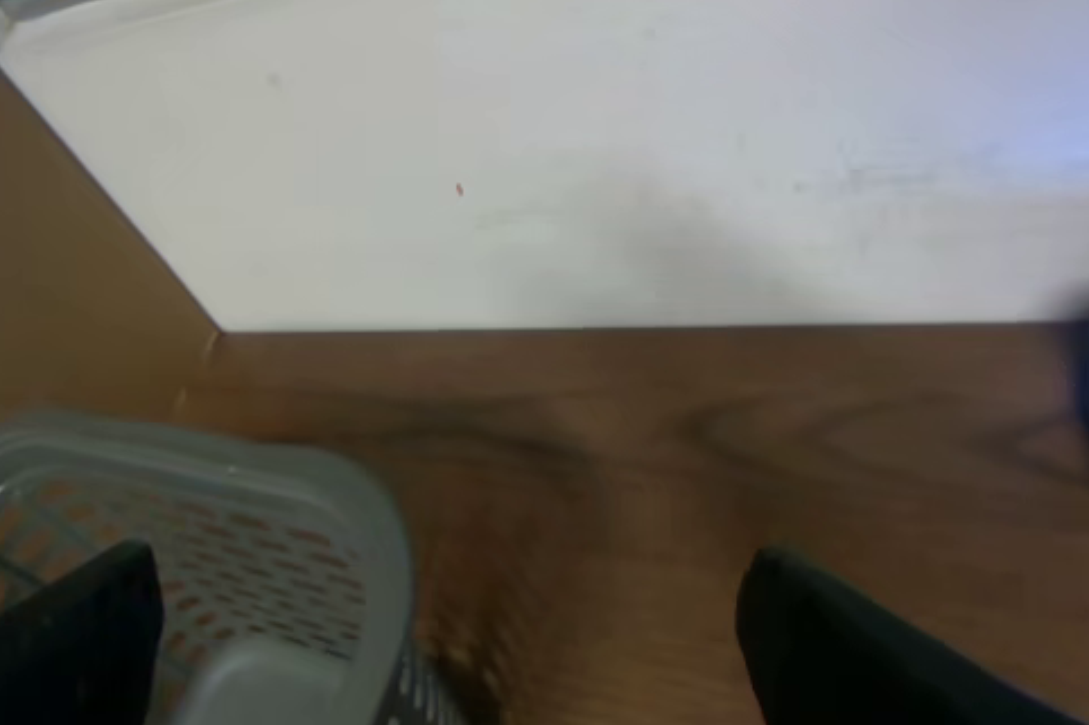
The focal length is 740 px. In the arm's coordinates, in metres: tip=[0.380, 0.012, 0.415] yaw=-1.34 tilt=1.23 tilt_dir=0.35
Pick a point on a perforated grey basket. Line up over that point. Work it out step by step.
Perforated grey basket: pixel (269, 525)
Going straight down, the gripper lands: below the picture
Gap right in the picture ≈ -0.141 m
Gap up in the picture ≈ 0.124 m
Picture right, in the arm's axes = (cos(yaw), sin(yaw)) = (cos(-1.34), sin(-1.34)) = (0.229, -0.973)
Picture up, in the arm's axes = (-sin(yaw), cos(yaw)) = (0.973, 0.229)
Move = gap right × picture right + gap up × picture up = -0.141 × (0.229, -0.973) + 0.124 × (0.973, 0.229) = (0.088, 0.166) m
Goal = tip + move = (0.380, 0.012) + (0.088, 0.166) = (0.468, 0.178) m
Length of the move = √(0.088² + 0.166²) = 0.188 m
Lined up already (within 0.02 m)? 0.188 ≥ 0.02, so no
